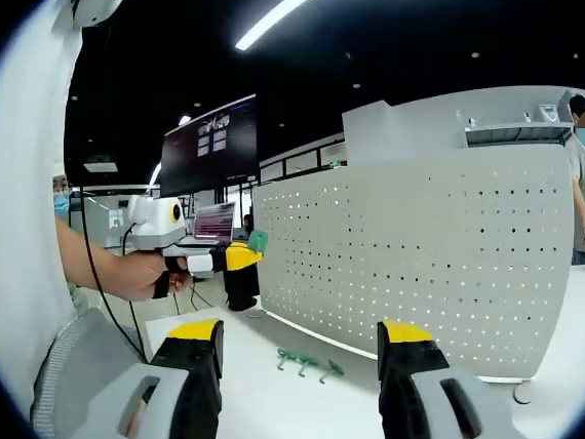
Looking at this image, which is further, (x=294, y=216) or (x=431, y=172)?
(x=294, y=216)

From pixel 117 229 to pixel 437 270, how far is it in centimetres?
578.3

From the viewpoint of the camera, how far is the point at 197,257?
0.245 metres

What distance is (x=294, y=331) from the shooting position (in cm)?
48.9

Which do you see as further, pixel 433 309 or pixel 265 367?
pixel 265 367

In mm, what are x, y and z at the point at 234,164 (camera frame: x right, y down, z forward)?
(-216, -205, 772)

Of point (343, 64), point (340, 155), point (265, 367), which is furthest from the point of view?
point (340, 155)

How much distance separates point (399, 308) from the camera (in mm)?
311

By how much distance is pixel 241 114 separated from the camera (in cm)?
75.7

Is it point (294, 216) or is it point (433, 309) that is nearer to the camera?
point (433, 309)

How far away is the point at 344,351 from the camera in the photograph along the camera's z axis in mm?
384

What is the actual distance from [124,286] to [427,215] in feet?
1.440

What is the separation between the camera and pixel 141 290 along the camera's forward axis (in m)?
0.235

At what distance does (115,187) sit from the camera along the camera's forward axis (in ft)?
14.254

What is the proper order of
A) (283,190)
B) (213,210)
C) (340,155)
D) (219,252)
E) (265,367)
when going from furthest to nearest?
1. (340,155)
2. (213,210)
3. (283,190)
4. (265,367)
5. (219,252)

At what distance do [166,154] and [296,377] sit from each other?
1094 mm

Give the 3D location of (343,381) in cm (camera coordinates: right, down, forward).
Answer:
(8.6, 27.9, 29.2)

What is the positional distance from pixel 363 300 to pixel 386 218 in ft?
0.507

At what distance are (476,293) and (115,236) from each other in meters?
5.867

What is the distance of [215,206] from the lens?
0.959m

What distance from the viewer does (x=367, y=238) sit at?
357 mm

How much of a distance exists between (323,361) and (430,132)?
2.840 m

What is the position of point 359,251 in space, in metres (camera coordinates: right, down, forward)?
(0.119, 0.057, 0.370)
